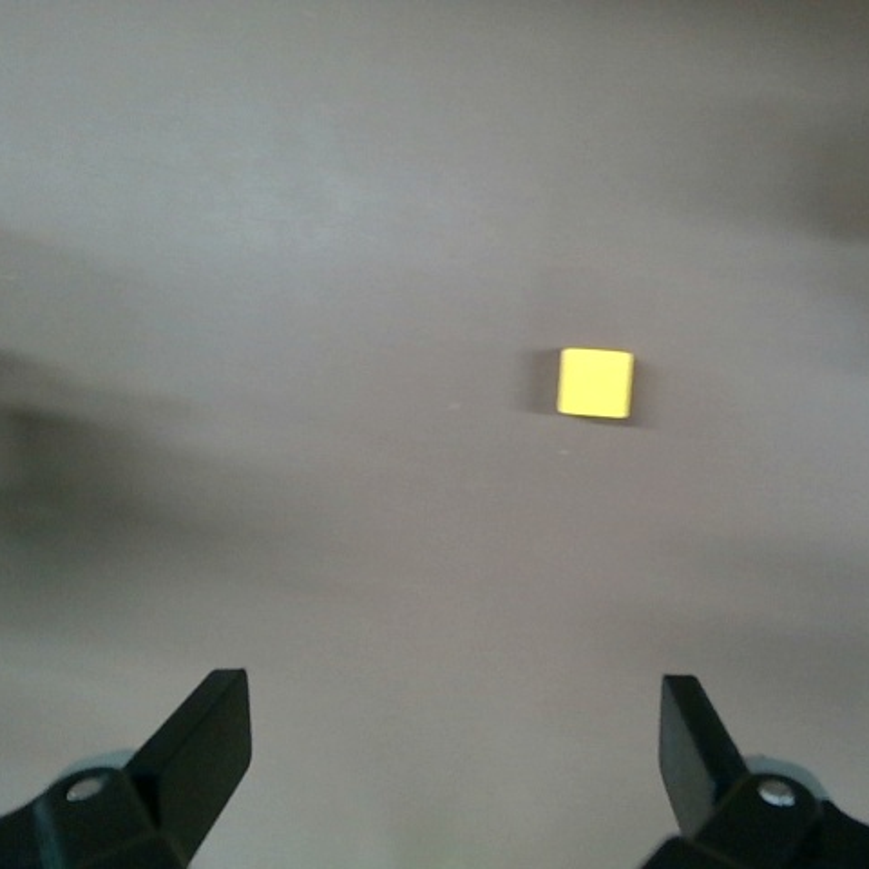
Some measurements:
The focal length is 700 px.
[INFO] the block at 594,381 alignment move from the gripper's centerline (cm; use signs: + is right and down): [+8, -6]
